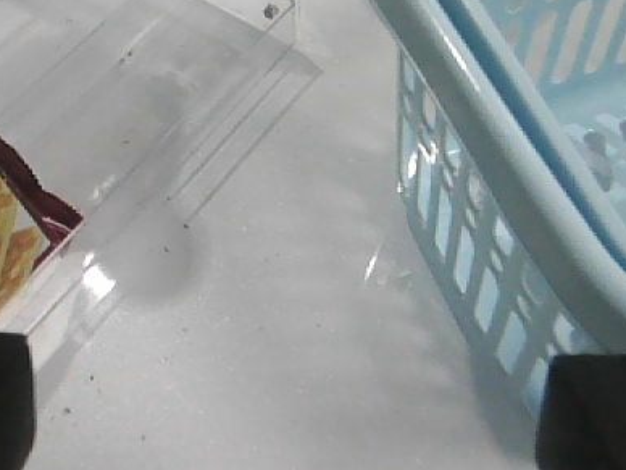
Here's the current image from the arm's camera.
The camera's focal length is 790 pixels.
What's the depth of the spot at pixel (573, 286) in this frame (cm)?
Approximately 18.6 centimetres.
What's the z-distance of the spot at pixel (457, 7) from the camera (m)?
It's about 0.217 metres away.
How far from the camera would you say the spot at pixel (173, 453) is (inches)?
Somewhere near 13.5 inches.
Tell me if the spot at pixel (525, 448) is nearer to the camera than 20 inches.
Yes.
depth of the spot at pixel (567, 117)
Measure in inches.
The depth is 16.6 inches.
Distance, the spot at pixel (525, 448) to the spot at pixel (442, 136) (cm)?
approx 14.5 centimetres
